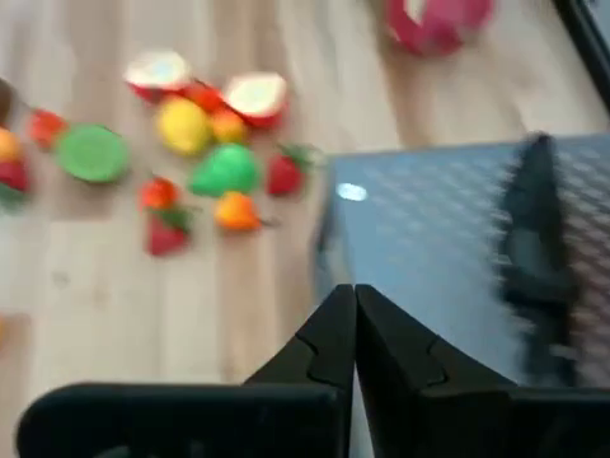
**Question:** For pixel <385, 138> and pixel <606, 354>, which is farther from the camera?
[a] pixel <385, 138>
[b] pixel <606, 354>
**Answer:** a

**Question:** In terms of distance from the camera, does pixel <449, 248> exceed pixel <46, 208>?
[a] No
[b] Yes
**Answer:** a

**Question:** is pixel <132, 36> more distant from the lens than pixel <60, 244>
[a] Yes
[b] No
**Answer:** a

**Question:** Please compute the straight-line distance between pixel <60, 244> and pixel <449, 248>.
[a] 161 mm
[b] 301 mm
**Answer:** b

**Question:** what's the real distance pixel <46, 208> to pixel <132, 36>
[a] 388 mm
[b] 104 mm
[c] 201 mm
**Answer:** c

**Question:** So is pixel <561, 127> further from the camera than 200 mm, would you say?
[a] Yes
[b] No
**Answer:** a

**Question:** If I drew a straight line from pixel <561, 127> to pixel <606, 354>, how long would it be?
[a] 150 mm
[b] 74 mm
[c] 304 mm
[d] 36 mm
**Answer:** c

